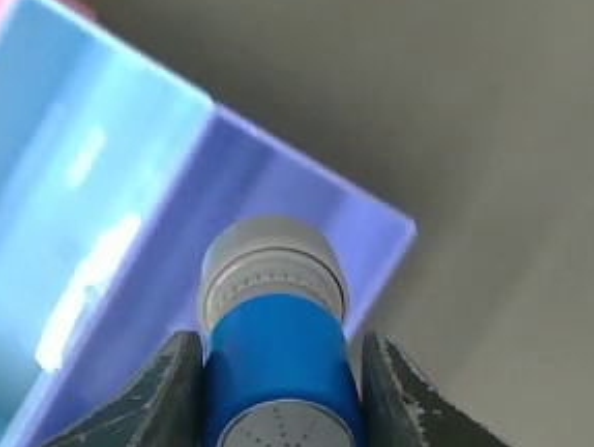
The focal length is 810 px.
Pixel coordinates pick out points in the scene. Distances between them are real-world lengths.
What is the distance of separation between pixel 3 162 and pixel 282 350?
226 mm

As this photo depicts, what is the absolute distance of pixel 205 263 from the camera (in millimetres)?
175

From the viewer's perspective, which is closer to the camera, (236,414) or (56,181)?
(236,414)

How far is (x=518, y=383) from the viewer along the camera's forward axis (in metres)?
0.319

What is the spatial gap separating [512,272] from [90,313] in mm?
161

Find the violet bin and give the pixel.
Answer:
(359, 232)

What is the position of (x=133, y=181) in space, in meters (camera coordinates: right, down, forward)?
(-0.065, -0.017, 0.327)

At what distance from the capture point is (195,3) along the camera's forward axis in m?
0.325

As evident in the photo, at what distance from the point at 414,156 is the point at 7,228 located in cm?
16.8

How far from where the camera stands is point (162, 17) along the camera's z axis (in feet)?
1.072

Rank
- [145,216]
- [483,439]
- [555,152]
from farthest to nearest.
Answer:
[555,152] > [145,216] > [483,439]

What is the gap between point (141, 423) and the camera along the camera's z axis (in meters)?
0.097

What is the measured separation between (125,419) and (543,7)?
26.4cm

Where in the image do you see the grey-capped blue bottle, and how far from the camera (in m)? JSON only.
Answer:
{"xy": [284, 439], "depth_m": 0.095}

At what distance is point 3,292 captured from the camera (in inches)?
13.18

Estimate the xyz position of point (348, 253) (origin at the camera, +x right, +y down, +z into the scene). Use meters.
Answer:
(0.020, 0.012, 0.319)

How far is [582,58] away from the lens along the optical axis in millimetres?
311

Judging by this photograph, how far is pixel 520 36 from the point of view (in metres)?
0.313

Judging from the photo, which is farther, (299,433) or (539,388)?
(539,388)
